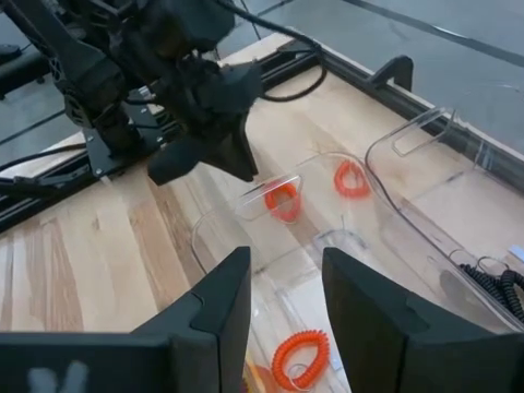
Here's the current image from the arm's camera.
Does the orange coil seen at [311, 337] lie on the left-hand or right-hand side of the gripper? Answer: right
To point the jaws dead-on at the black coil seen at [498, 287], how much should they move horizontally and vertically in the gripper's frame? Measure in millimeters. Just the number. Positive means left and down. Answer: [-203, 124]
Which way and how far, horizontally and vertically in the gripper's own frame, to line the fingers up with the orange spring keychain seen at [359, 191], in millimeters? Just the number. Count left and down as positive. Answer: [-116, 85]
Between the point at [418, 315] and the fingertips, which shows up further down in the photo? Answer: the point at [418, 315]
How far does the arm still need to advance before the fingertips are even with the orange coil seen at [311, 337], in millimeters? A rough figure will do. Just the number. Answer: 165
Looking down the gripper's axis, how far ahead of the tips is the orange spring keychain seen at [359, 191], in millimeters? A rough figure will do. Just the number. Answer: 306
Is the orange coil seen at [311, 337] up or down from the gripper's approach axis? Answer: down
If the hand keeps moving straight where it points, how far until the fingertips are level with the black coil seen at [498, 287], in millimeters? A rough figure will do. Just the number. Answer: 165
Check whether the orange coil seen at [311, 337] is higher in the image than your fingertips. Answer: no
